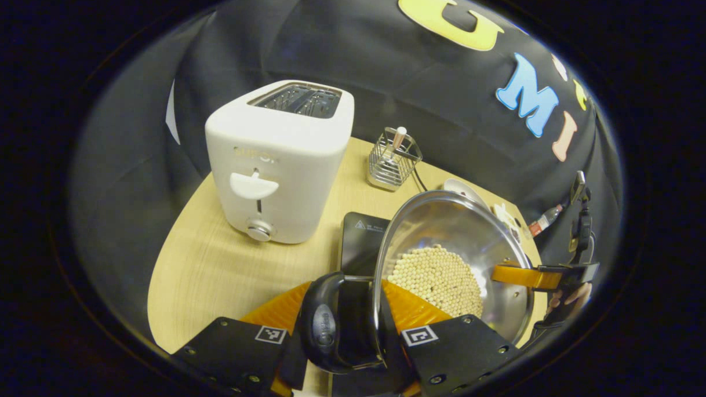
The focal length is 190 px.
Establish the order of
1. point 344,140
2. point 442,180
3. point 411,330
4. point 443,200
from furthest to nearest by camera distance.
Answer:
point 442,180, point 443,200, point 344,140, point 411,330

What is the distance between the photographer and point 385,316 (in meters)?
0.083

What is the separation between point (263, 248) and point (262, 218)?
7.0 centimetres

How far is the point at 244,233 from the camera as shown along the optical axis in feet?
0.749

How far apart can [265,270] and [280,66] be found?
525mm

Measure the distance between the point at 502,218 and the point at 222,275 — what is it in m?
0.763

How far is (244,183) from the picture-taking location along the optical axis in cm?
13.6

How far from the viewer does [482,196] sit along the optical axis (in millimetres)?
570

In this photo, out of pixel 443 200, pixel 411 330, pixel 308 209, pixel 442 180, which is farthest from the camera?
pixel 442 180

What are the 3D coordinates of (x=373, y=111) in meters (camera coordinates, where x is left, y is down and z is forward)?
(-0.060, -0.279, 0.470)

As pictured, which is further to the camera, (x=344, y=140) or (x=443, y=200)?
(x=443, y=200)

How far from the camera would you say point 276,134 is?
0.401 feet

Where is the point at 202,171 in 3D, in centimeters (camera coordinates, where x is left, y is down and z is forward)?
(57.0, -12.0, 52.6)

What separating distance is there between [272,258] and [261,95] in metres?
0.231

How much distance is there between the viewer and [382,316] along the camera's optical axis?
8.5 cm

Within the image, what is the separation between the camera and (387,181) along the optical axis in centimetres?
37.8

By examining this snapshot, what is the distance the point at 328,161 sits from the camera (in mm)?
142

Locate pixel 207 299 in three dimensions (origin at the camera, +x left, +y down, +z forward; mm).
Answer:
(180, 143, 141)

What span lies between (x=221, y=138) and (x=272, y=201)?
82 mm

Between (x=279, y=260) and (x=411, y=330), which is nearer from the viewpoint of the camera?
(x=411, y=330)

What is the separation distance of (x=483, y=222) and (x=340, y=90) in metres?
0.331

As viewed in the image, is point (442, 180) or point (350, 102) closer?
point (350, 102)

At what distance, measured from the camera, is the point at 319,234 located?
27.3cm
